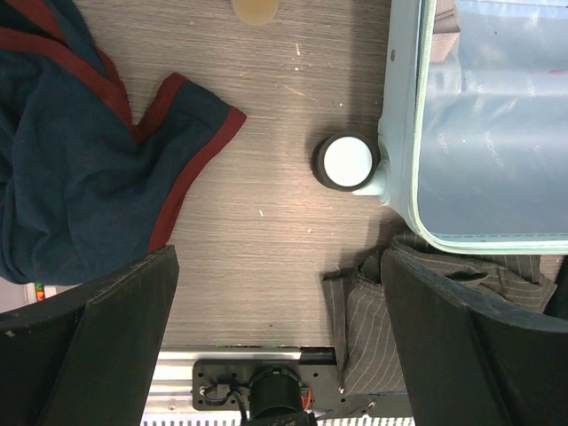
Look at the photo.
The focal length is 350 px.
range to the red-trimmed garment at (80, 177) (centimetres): 29.2
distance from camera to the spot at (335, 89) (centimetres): 34.5
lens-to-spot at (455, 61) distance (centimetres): 32.4
